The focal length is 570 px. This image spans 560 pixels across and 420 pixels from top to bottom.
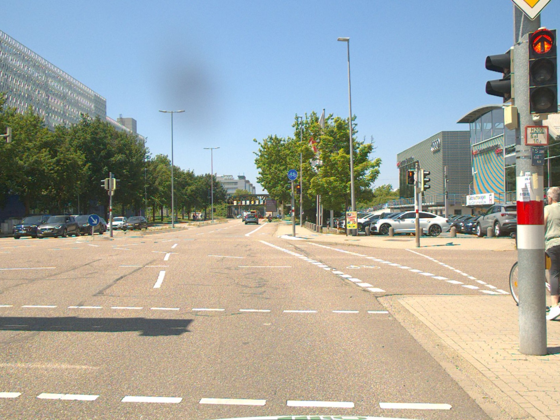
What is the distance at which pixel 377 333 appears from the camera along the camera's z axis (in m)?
7.00

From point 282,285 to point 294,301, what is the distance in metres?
2.00

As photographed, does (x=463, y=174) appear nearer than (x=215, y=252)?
No

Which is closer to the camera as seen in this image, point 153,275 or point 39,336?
point 39,336

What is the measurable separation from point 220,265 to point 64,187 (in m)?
68.1

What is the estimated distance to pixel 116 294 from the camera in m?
10.1

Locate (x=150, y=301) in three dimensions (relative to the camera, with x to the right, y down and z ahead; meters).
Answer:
(-2.12, 1.43, 9.35)

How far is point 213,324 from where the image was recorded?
741cm

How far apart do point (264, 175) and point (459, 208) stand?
1128 inches

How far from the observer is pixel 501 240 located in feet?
78.0

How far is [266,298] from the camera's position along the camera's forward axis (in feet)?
31.2

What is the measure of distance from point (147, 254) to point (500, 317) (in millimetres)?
13590

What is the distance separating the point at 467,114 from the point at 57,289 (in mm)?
58384

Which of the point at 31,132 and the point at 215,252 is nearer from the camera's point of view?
the point at 215,252

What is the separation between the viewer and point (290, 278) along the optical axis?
12355 mm

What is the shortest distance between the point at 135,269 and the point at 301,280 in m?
4.62

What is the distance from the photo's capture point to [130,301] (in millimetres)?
9236

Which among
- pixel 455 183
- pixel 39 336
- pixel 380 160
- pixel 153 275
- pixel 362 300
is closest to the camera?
pixel 39 336

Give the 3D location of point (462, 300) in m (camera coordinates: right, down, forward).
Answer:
(2.99, 1.41, 9.22)

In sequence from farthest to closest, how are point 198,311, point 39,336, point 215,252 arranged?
point 215,252 → point 198,311 → point 39,336

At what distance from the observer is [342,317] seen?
795 centimetres

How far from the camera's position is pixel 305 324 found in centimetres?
746

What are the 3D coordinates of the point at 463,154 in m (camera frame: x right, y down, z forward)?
(24.61, -7.02, 75.12)
